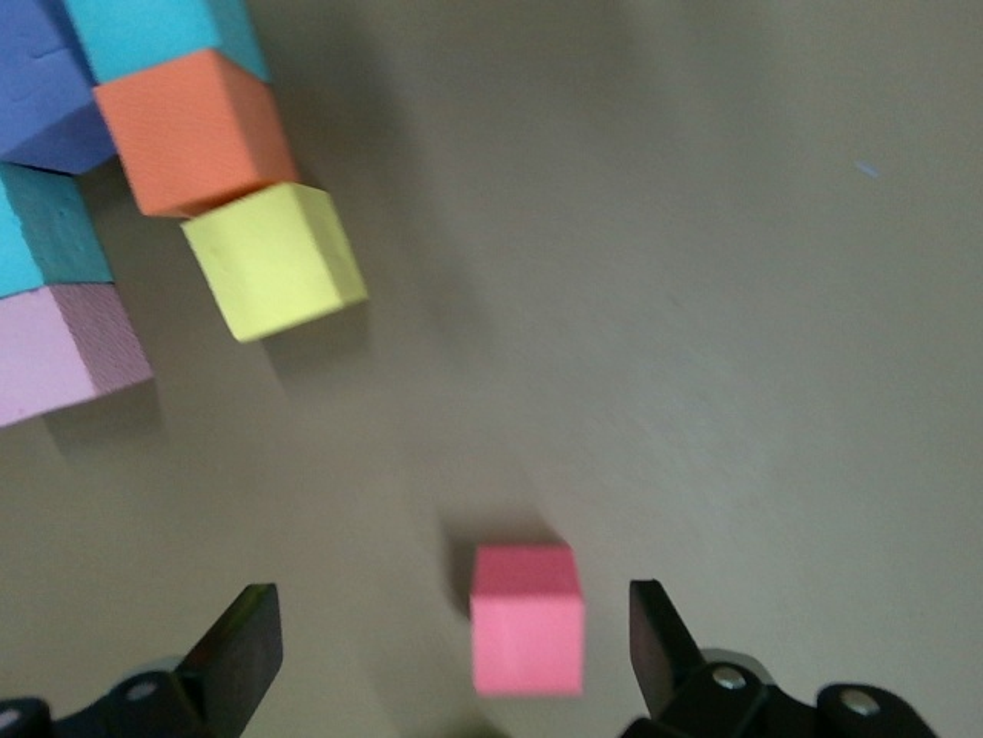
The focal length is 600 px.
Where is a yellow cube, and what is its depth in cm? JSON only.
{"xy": [274, 252], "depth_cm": 28.5}
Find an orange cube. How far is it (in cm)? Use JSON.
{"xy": [195, 129], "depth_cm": 27.3}
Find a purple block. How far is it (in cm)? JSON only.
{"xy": [69, 346], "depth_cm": 30.0}
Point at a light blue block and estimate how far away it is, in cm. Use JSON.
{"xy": [49, 245], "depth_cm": 30.5}
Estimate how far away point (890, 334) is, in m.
0.347
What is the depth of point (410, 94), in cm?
32.6
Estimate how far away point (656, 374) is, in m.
0.354
